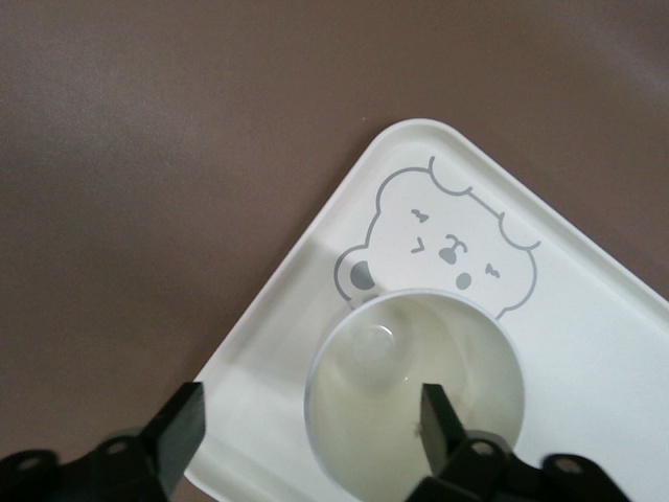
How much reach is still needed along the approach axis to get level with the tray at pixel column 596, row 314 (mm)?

68mm

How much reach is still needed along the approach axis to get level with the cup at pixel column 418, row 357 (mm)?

36mm

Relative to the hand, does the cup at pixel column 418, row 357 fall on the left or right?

right

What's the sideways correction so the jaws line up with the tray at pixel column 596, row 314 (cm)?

right: 15.8cm

